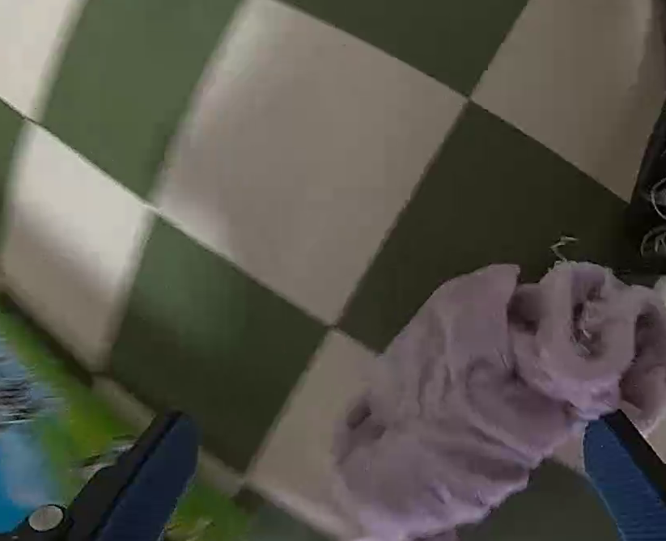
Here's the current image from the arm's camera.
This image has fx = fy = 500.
Give the depth of point (501, 209) relative to the camera. [metres]
I'd estimate 0.120 m.

How far is point (74, 411) from me, looking through this camera in metres?
It's roughly 0.180 m from the lens.

Please tell me the depth of point (335, 357) as seen from the camera. [metres]
Close to 0.145 m.

Depth comparison between point (170, 454) and point (276, 131): which is farther?
The farther one is point (276, 131).

What's the depth to point (313, 110) in metres?
About 0.128 m from the camera.

